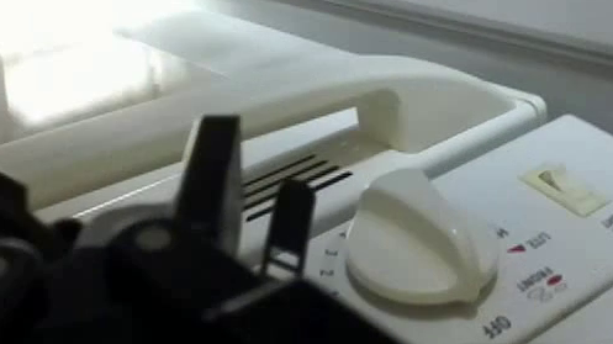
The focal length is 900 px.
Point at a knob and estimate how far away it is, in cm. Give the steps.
Location: (417, 241)
Edge pixels: (358, 203), (478, 300)
Apparent size = sqrt((478 - 358)^2 + (300 - 203)^2) = 154 px
Actual size ≈ 5.1 cm
Distance = focal length * actual size / apparent size = 900 * 5.1 / 154 = 29.8 cm
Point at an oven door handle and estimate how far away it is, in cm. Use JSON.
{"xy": [310, 95], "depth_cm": 34.5}
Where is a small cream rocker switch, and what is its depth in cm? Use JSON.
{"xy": [566, 189], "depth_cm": 34.0}
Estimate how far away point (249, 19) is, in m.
0.71
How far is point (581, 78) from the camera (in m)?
0.43
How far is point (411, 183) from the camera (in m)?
0.30
